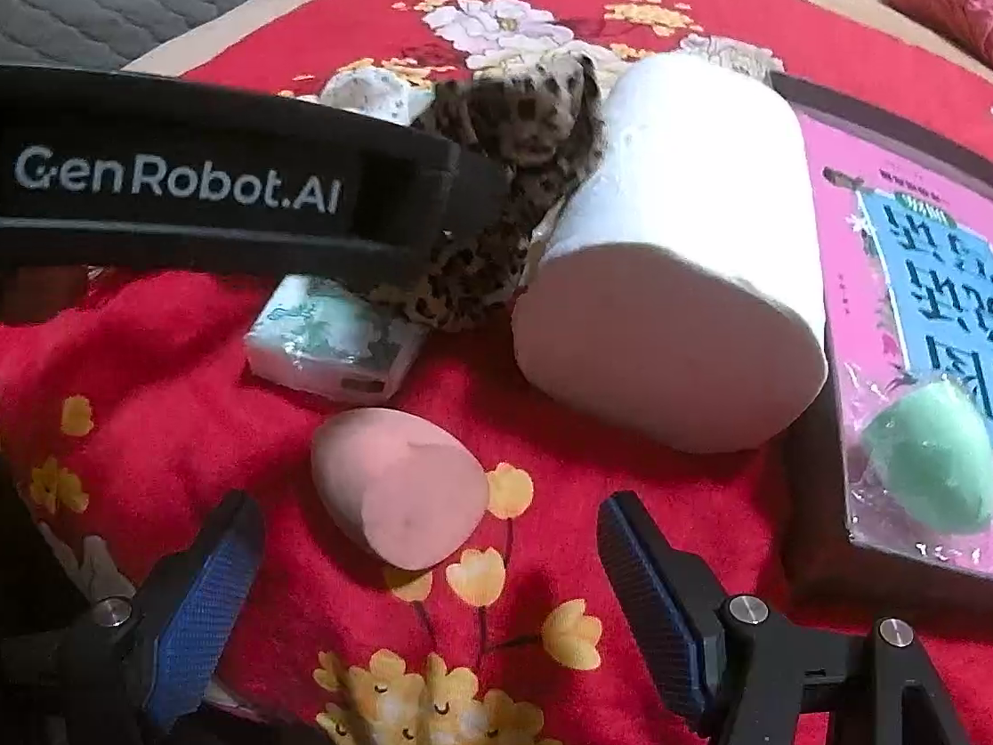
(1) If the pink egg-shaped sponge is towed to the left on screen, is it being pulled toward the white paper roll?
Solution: no
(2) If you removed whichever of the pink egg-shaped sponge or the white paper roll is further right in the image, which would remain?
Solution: the pink egg-shaped sponge
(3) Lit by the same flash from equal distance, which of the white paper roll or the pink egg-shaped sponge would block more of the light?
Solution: the white paper roll
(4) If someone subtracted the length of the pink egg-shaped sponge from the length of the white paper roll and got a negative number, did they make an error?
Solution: yes
